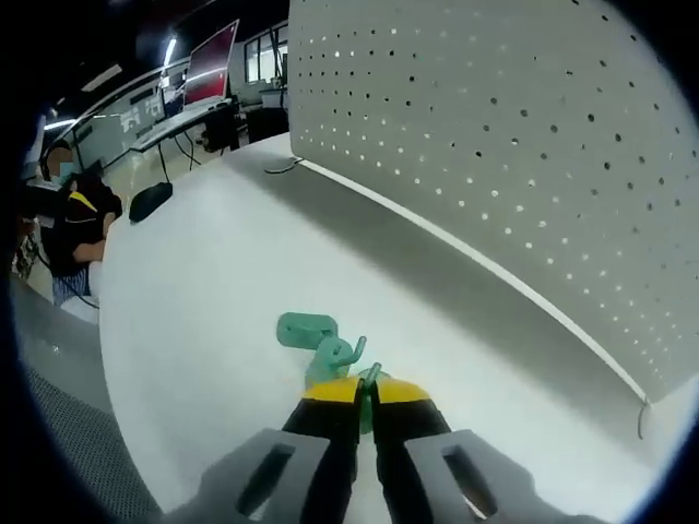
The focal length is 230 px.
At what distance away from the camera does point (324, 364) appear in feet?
0.453

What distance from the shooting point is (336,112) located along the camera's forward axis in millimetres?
236

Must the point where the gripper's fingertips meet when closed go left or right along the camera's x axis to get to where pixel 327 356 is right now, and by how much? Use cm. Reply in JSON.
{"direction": "left", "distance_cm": 3.5}

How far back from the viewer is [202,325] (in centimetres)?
15.3

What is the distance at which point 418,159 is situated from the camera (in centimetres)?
20.7

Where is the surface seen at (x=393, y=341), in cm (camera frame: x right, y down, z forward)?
(2.1, 5.3, 16.2)

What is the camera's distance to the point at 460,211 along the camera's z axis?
0.207 meters

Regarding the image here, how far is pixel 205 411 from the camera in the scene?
11.0 cm

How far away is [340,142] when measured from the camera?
26.3cm

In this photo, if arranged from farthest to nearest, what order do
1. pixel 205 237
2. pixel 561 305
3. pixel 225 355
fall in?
1. pixel 205 237
2. pixel 561 305
3. pixel 225 355

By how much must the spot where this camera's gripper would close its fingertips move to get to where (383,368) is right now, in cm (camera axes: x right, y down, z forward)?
(0.2, 1.3, 2.0)

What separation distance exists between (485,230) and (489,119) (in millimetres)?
105

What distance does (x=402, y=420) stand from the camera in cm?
6.6

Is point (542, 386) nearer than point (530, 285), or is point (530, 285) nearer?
point (542, 386)

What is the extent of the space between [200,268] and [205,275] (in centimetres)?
1.6

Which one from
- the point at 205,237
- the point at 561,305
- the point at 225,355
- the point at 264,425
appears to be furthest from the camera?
the point at 205,237

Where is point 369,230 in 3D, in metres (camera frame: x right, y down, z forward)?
(0.006, -0.039, 0.242)

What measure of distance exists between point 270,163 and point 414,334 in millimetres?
362

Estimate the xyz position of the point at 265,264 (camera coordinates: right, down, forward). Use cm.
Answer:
(-9.1, -0.3, 20.2)

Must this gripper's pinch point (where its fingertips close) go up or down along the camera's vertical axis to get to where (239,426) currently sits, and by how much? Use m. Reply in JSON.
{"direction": "down", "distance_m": 0.048}

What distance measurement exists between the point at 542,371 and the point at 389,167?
256 mm

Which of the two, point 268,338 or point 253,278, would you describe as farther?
point 253,278

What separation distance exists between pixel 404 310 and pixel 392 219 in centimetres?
11.6

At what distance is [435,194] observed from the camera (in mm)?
218

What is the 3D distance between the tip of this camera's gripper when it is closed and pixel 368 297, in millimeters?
67

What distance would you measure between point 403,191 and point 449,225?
6.3 centimetres
